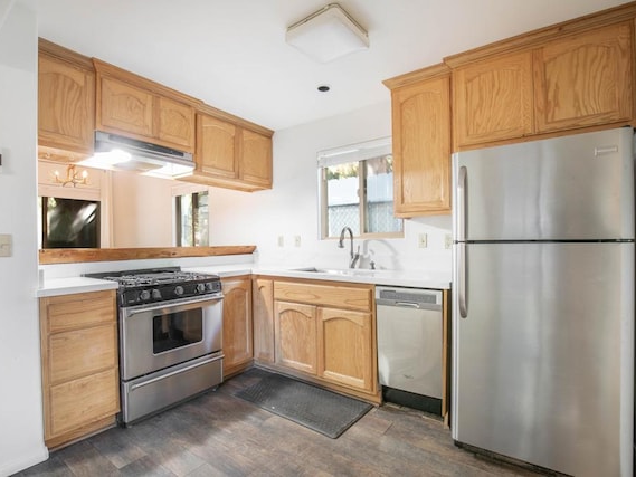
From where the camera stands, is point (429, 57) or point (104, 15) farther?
point (429, 57)

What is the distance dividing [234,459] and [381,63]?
2618 mm

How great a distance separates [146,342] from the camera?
7.10 ft

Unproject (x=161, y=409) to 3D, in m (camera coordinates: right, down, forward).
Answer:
(-1.07, 1.17, 2.23)

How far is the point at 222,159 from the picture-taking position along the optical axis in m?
3.17

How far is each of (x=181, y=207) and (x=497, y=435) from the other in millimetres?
4507

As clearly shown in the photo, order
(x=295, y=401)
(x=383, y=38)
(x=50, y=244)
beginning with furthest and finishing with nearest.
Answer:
(x=50, y=244), (x=295, y=401), (x=383, y=38)

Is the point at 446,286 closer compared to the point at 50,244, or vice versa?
the point at 446,286

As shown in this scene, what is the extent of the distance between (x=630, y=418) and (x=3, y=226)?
3.13 meters

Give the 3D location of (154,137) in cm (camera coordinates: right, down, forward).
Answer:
(-129, -80, 259)

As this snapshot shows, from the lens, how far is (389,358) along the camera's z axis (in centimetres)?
223

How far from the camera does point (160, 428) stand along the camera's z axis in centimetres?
206

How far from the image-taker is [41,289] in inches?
69.9

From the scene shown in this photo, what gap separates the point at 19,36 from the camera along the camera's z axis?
1.72 meters

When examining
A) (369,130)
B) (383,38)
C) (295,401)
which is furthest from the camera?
(369,130)

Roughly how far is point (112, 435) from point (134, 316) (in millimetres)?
708

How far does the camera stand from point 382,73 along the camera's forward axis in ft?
7.97

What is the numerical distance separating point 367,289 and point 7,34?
8.20 feet

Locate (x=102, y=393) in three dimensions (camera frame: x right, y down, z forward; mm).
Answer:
(-1311, 944, 1986)

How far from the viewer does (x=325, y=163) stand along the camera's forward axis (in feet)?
11.0

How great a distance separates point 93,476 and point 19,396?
57cm

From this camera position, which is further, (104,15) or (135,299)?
(135,299)

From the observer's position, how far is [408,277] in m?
2.30
